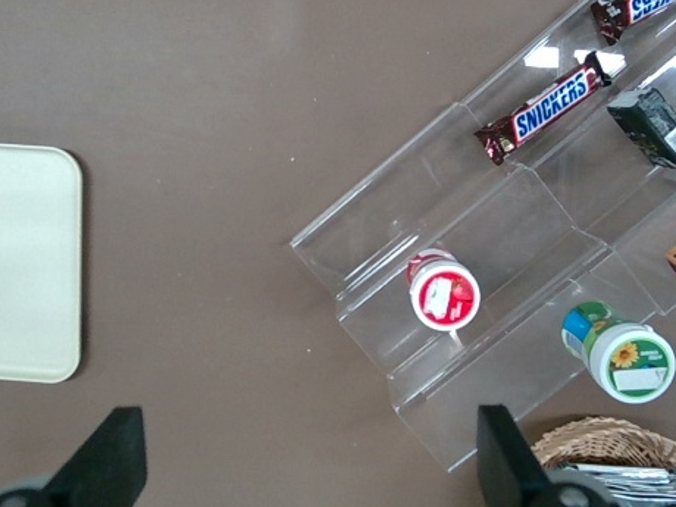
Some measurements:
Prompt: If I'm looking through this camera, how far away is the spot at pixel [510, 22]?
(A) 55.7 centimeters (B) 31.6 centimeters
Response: A

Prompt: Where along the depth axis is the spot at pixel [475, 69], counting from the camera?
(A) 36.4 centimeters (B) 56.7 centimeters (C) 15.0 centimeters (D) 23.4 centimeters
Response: B

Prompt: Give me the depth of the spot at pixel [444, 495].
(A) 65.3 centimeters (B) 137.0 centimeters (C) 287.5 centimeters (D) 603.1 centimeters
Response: A

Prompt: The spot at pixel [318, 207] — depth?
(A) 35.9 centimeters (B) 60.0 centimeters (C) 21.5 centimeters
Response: B

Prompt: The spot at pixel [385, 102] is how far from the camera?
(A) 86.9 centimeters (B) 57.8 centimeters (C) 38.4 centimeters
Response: B

